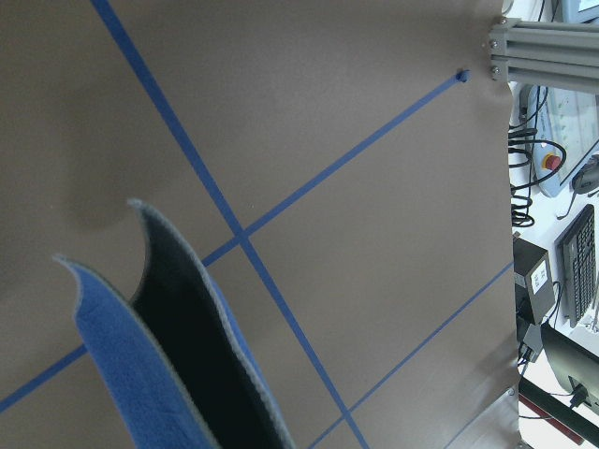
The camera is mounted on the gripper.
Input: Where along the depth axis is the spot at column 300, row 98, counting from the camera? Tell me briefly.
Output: Depth: 0.406 m.
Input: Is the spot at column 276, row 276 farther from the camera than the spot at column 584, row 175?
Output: No
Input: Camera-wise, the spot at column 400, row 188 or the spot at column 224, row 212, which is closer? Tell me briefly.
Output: The spot at column 224, row 212, by the look of it.
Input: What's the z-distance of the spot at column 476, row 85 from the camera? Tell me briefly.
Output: Looks like 0.537 m.
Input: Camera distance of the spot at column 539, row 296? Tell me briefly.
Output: 1.010 m, roughly.
